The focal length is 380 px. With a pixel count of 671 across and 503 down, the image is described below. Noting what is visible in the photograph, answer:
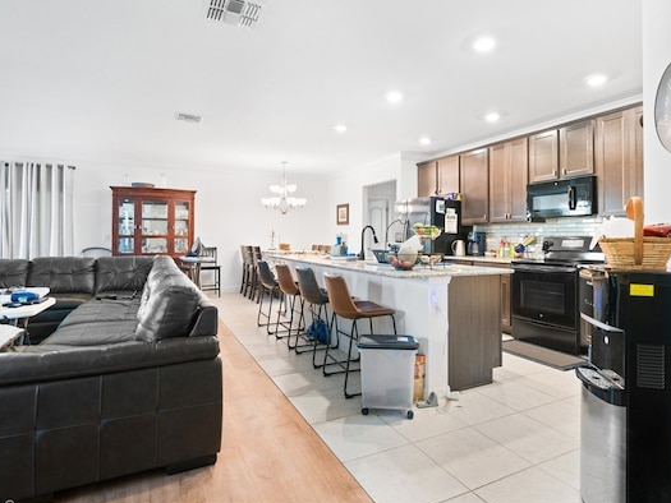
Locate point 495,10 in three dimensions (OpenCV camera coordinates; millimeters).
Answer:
(988, -1490, 2342)

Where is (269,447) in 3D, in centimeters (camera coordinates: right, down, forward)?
(-36, 107, 208)

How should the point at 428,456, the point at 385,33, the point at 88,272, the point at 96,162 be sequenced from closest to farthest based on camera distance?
the point at 428,456, the point at 385,33, the point at 88,272, the point at 96,162

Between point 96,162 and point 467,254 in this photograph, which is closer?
point 467,254

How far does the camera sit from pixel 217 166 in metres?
7.45

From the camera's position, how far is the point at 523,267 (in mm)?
4204

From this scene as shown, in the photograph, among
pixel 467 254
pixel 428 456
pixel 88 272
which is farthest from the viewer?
pixel 467 254

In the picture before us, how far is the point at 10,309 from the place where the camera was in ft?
8.83

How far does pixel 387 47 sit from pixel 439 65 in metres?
0.54

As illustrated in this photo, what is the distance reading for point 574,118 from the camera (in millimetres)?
4155

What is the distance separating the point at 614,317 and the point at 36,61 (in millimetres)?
4205

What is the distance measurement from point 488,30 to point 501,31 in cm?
9

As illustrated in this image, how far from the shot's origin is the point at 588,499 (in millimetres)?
1574

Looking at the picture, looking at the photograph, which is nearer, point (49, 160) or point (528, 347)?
point (528, 347)

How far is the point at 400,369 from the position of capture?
2450 mm

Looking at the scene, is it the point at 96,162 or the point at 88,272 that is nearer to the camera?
the point at 88,272

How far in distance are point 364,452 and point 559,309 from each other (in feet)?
9.25

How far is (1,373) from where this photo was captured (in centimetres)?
151

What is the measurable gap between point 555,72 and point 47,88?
461 centimetres

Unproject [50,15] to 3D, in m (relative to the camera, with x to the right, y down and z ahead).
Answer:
(-1.81, -1.50, 2.42)

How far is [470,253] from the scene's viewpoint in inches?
218

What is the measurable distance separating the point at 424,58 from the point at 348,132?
214cm

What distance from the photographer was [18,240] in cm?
627
